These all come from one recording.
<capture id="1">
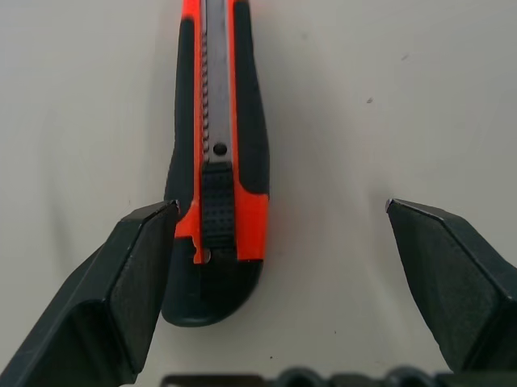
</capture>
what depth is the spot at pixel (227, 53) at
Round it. 12 centimeters.
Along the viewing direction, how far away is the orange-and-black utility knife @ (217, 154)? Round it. 11 centimeters.
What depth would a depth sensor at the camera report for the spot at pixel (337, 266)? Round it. 11 centimeters.
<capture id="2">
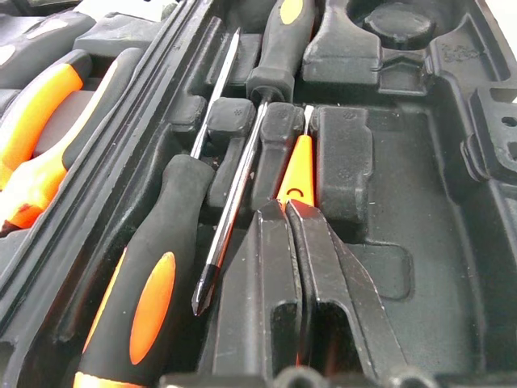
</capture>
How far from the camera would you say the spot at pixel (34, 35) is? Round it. 17 centimeters.
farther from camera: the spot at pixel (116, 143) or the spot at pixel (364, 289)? The spot at pixel (116, 143).
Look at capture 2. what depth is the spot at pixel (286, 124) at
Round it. 12 centimeters.
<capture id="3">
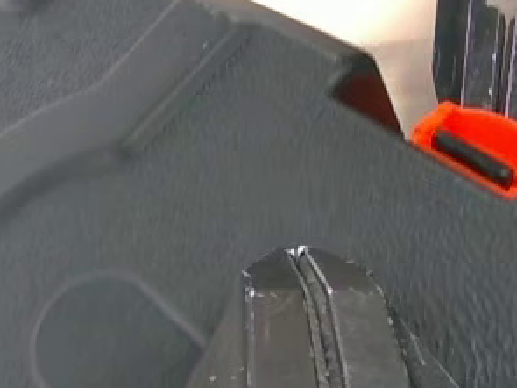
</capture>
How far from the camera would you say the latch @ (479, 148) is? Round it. 13 centimeters.
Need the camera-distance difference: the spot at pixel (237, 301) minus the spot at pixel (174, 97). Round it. -6 centimeters.
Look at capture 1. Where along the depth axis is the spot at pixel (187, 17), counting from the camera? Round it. 13 centimeters.
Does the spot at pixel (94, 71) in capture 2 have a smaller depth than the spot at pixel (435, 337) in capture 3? No.
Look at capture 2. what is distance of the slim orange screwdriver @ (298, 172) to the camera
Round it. 11 centimeters.
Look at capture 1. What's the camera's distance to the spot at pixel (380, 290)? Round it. 11 centimeters.
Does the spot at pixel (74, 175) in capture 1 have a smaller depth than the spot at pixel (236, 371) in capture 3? No.
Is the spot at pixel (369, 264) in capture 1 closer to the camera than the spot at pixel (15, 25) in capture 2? Yes.
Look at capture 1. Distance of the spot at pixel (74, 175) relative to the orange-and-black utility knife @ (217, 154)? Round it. 7 centimeters.
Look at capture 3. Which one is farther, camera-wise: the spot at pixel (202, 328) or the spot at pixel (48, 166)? The spot at pixel (48, 166).
